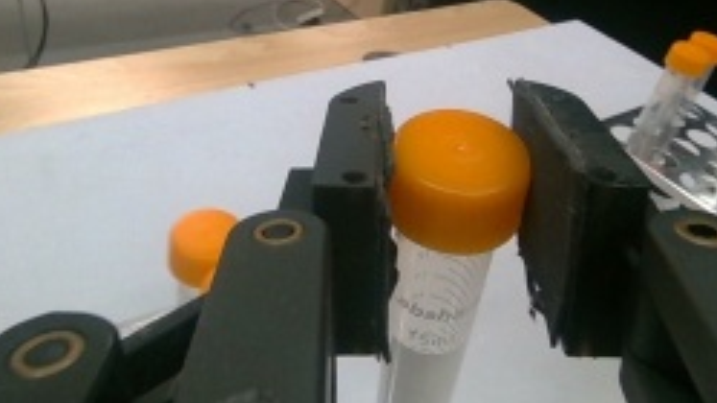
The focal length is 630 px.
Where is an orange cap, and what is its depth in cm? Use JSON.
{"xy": [200, 228], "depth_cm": 17.2}
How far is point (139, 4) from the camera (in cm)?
199.1
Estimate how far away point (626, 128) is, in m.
0.363
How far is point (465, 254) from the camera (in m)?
0.094
